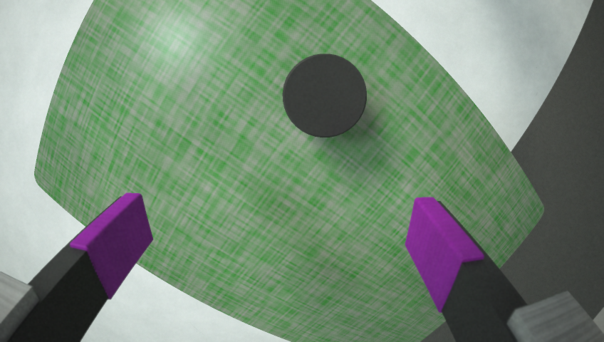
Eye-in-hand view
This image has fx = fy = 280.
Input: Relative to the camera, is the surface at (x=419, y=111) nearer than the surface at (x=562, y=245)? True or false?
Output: True
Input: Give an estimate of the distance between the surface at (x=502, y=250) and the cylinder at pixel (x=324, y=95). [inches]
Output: 10.9 in
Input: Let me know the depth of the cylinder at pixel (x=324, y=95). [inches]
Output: 5.7 in
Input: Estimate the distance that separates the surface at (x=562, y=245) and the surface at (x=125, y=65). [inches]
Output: 79.3 in
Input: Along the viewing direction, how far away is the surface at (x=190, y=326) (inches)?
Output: 10.2 in
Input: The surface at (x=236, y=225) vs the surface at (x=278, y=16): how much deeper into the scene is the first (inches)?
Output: 2.0 in
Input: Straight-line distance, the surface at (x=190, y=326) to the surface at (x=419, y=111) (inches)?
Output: 12.3 in
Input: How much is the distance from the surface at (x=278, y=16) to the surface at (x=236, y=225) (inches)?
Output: 6.4 in
